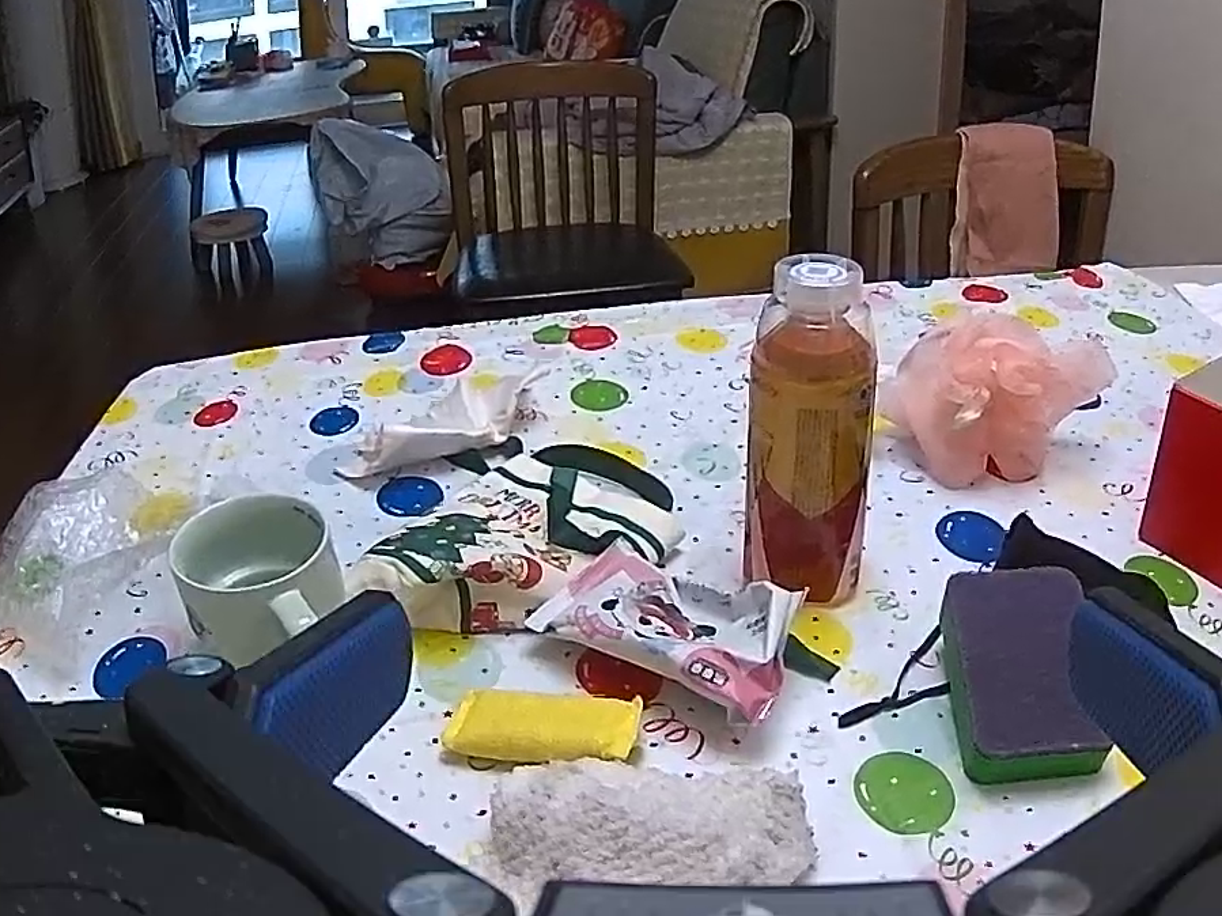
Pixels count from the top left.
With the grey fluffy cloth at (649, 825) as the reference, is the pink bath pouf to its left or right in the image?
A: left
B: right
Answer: B
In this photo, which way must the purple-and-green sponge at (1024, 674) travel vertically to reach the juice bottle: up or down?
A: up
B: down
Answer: A
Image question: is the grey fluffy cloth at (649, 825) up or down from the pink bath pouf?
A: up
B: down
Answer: B
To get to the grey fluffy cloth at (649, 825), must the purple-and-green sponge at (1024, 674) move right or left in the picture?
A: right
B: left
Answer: B
